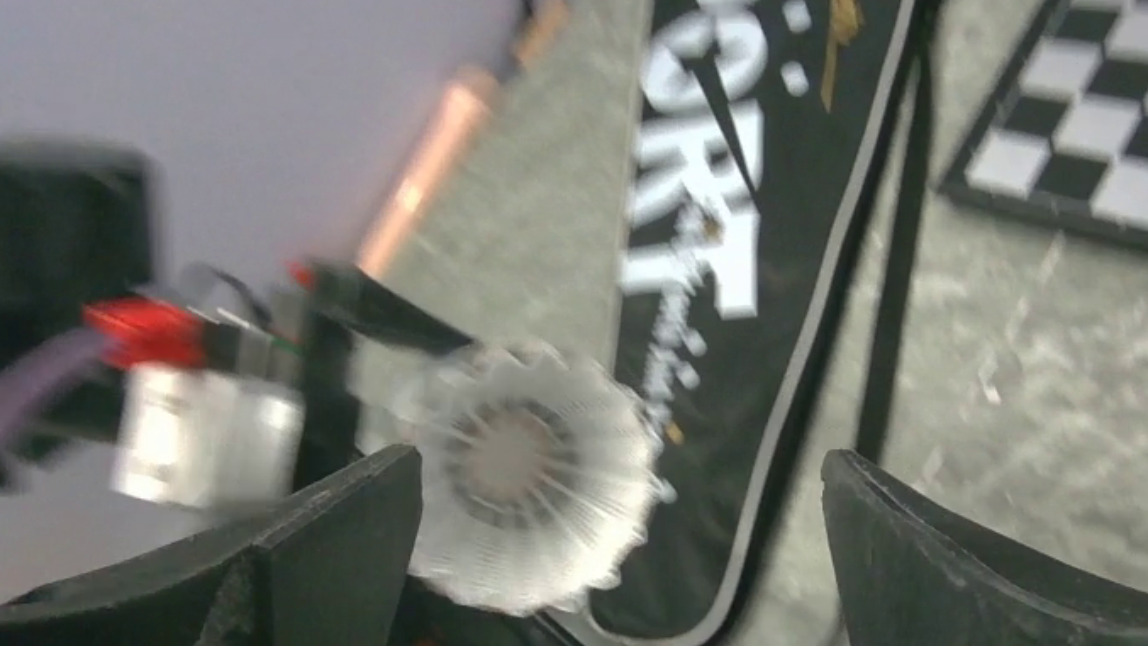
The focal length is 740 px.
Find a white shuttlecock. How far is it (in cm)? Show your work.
Location: (519, 421)
Opposite edges: (514, 347), (542, 609)
Size in pixels = sqrt((542 - 514)**2 + (609 - 347)**2) = 263 px
Physical size ~ 6.3 cm
Depth = focal length * physical size / size in pixels = 740 * 6.3 / 263 = 17.7 cm
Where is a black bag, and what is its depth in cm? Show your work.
Location: (789, 48)
Opposite edges: (624, 298), (899, 336)
Size in pixels = sqrt((899 - 624)**2 + (336 - 298)**2) = 278 px
Physical size ~ 19.2 cm
Depth = focal length * physical size / size in pixels = 740 * 19.2 / 278 = 51.1 cm
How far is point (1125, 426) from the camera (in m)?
0.38
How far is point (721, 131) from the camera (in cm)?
55.7
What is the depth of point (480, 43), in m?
0.72
